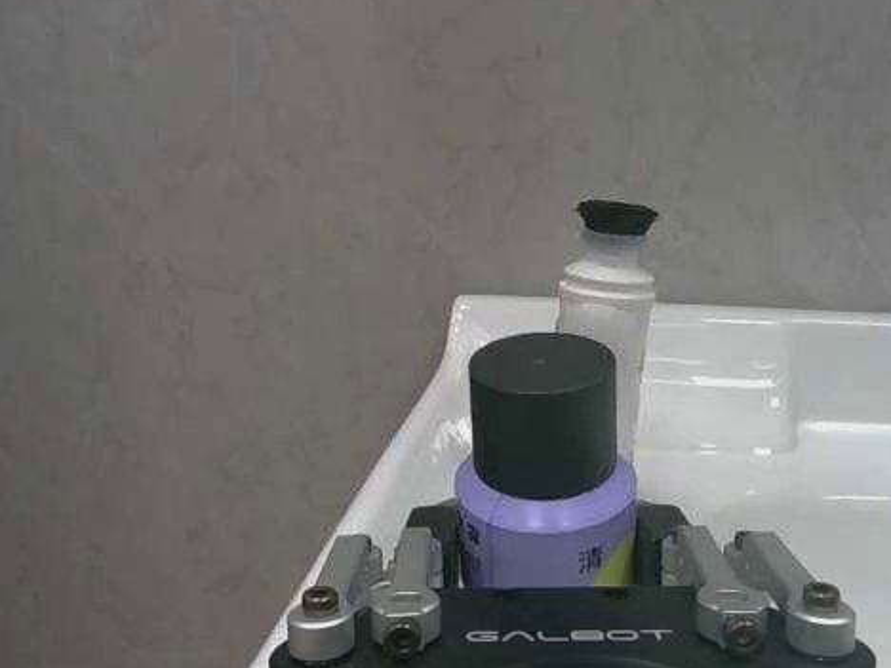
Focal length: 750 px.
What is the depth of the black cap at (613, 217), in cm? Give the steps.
Real size ≈ 2.9 cm
Endpoints: (578, 214), (652, 222)
Size in the image = √((652 − 578)² + (222 − 214)²) = 74 px
Depth = focal length × real size / size in the image = 750 × 2.9 / 74 = 29.4 cm
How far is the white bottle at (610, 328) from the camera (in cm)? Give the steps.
Real size ≈ 3.5 cm
Endpoints: (558, 321), (645, 333)
Size in the image = √((645 − 558)² + (333 − 321)²) = 88 px
Depth = focal length × real size / size in the image = 750 × 3.5 / 88 = 29.8 cm
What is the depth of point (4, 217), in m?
0.52
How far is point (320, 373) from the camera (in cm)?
53.3
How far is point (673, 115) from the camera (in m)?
0.46
